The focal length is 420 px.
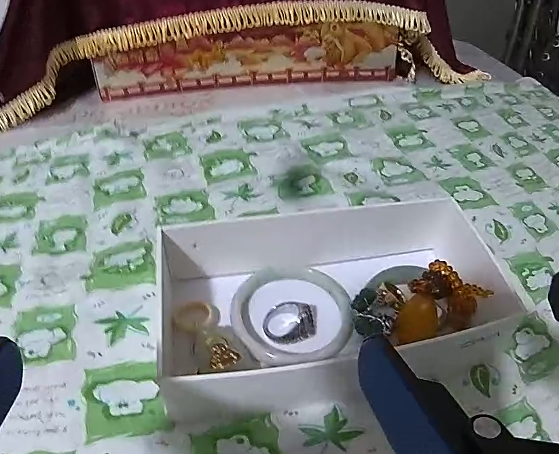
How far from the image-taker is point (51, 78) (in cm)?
43.7

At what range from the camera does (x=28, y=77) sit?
41.0cm

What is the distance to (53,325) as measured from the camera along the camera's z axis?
21.2 centimetres

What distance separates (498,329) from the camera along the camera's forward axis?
18.8cm

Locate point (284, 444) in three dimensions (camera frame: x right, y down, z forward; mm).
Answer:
(6, 102, 178)

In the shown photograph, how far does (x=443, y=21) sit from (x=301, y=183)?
358 millimetres

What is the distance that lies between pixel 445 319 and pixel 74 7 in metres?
0.483

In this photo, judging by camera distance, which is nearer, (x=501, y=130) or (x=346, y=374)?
(x=346, y=374)

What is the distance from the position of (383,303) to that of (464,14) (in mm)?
772

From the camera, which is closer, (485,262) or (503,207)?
(485,262)

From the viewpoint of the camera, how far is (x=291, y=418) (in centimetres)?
18.9

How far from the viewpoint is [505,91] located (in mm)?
522

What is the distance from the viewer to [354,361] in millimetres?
170

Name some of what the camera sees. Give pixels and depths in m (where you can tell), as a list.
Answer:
- white open box (326, 230): 0.244 m
- gold pendant (224, 352): 0.201 m
- white jade bangle (251, 298)
- small pale ring (193, 315)
- silver ring (289, 321)

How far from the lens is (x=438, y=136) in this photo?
16.04 inches

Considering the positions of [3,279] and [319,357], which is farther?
[3,279]

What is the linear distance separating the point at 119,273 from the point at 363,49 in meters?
0.422

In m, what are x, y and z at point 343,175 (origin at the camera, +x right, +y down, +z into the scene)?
(0.054, -0.042, 0.343)
